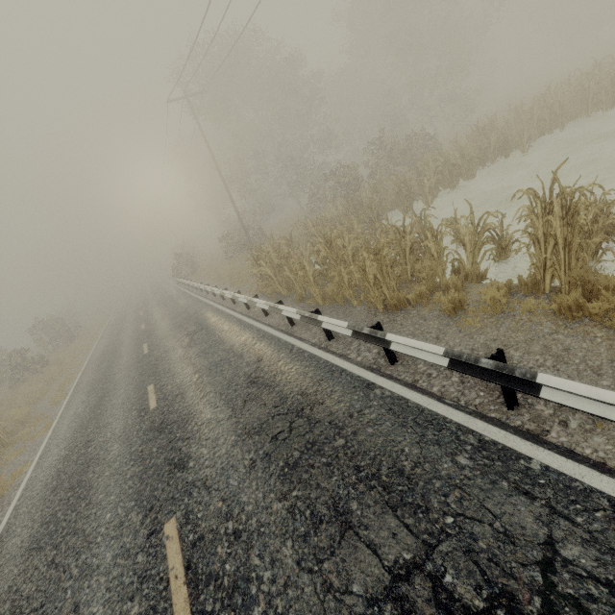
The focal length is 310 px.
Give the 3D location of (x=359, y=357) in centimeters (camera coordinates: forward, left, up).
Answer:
(606, -103, -99)

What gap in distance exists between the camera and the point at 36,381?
1834cm

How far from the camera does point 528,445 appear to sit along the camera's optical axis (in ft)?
10.5

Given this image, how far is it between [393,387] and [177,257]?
30594 mm

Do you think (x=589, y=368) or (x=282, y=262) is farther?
(x=282, y=262)

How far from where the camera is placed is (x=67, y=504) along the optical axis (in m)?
6.03

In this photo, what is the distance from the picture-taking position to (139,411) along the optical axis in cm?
811

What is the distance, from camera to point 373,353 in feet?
19.8

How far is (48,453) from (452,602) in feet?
35.8

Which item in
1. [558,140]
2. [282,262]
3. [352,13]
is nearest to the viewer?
[282,262]

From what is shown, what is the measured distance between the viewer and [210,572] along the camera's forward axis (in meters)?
3.45

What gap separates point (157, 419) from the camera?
7262mm

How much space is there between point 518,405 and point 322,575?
114 inches

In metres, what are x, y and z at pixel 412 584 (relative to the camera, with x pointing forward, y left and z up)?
(2.58, -0.88, -2.33)

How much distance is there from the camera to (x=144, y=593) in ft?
11.8

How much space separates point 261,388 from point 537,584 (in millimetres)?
4901

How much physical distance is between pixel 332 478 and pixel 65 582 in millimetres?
4142

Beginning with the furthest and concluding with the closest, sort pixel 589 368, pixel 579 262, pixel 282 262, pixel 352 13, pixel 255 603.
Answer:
pixel 352 13 > pixel 282 262 > pixel 579 262 > pixel 589 368 > pixel 255 603

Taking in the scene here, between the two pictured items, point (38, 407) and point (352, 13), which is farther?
point (352, 13)

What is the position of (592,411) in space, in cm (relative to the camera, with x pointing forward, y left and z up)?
(262, -243, -89)

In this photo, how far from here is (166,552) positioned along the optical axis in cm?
395

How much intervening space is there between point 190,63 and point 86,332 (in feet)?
89.3

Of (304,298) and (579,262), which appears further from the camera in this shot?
(304,298)
